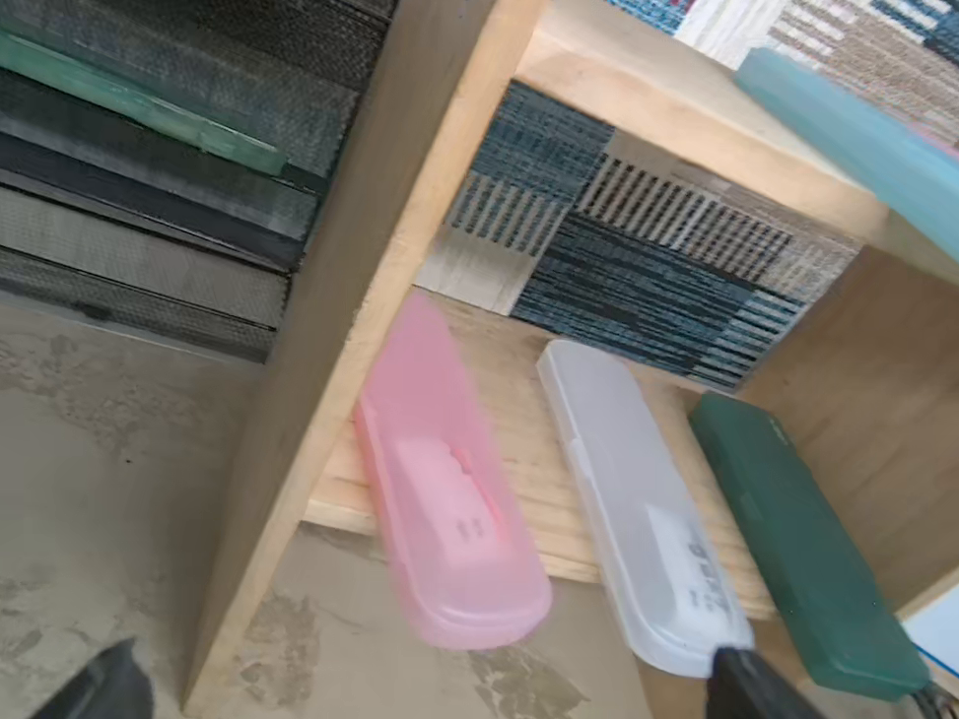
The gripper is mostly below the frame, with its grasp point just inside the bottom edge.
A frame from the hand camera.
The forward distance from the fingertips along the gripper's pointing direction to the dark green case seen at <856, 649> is 18.0 centimetres.
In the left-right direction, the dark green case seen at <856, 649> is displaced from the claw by 23.1 centimetres right.
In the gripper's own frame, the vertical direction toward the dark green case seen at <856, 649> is down.
